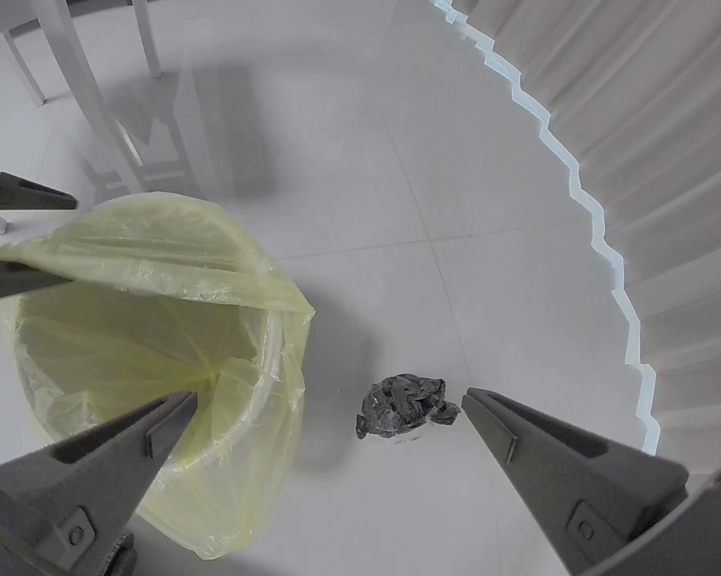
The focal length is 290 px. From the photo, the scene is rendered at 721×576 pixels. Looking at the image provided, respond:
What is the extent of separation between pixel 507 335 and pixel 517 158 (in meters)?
0.55

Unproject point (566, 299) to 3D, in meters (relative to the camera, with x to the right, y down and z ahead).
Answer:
(0.531, 0.040, 0.665)

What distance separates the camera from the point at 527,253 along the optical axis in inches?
25.84

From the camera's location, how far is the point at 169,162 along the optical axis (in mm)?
442

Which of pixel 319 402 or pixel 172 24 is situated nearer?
pixel 319 402

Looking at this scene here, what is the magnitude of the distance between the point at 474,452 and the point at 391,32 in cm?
125.2

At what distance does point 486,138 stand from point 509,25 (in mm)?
662

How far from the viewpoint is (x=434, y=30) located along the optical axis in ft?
2.99

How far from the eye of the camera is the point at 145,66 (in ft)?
1.55

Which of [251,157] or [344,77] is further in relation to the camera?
[344,77]

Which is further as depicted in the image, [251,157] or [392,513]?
[251,157]

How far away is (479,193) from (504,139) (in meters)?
0.30

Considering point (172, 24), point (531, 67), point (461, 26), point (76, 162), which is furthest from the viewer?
point (461, 26)

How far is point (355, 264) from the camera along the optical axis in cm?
50.6

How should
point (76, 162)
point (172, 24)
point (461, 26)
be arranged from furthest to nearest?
point (461, 26), point (172, 24), point (76, 162)

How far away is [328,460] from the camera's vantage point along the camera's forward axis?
0.41 meters

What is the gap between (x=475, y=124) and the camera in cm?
74.8

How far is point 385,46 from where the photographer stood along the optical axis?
2.460 ft

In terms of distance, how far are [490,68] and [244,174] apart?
3.695 ft

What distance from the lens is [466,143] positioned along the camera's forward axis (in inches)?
27.75

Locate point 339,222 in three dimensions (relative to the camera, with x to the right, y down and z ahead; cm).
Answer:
(-3.8, -11.9, 51.8)

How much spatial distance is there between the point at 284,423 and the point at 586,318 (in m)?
0.82

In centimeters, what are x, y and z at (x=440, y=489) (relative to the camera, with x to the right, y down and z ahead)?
(14.7, 35.4, 45.1)
